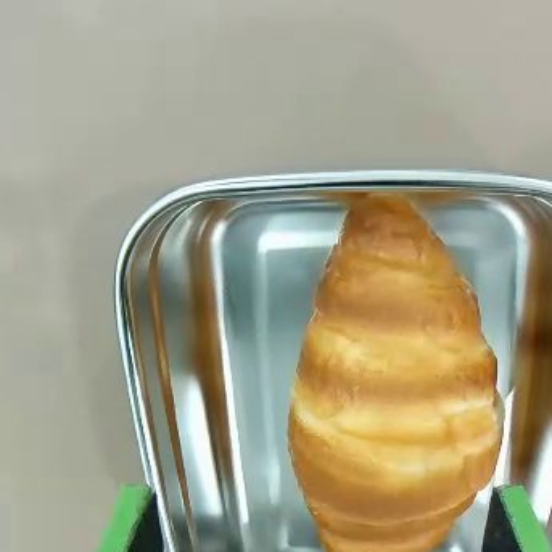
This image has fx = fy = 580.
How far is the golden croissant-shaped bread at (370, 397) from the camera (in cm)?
17.2
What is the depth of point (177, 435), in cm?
17.5
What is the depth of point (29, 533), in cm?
25.2
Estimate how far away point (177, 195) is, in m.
0.129
